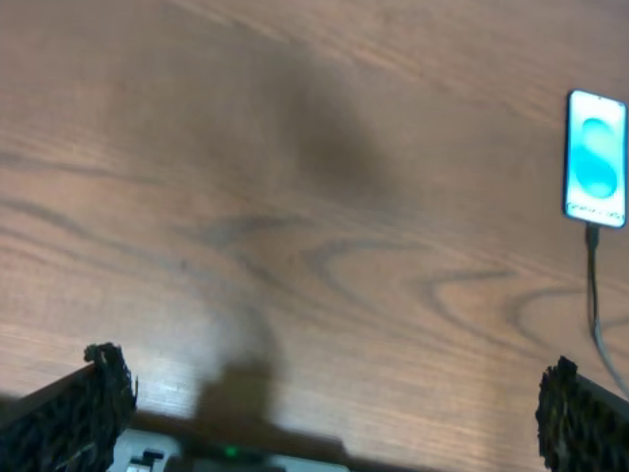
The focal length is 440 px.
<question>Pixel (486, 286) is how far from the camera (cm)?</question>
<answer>43.6</answer>
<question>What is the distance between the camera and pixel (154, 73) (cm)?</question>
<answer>42.7</answer>
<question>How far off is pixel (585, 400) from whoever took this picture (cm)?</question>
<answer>8.1</answer>
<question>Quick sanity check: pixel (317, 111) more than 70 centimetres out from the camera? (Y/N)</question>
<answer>N</answer>
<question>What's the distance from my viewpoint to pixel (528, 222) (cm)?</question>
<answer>45.9</answer>
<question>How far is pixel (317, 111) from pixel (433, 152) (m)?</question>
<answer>0.129</answer>
